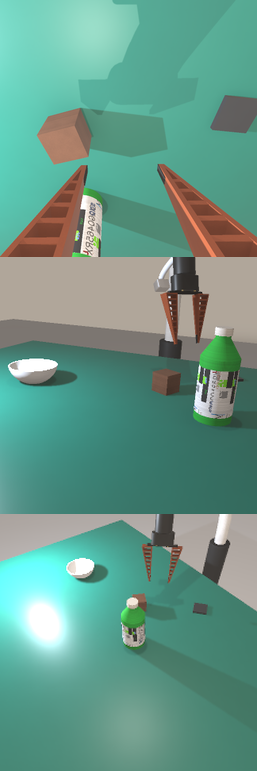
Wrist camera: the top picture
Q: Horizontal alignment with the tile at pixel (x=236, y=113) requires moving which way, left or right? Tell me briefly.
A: Hmm, right.
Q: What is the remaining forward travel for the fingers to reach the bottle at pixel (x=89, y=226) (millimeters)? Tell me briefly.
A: About 72 millimeters along the axis.
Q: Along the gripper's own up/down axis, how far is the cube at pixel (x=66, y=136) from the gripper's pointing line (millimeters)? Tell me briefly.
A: 5 millimeters up relative to the gripper axis.
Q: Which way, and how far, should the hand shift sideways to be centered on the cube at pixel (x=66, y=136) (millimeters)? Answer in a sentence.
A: My estimate is 59 millimeters left.
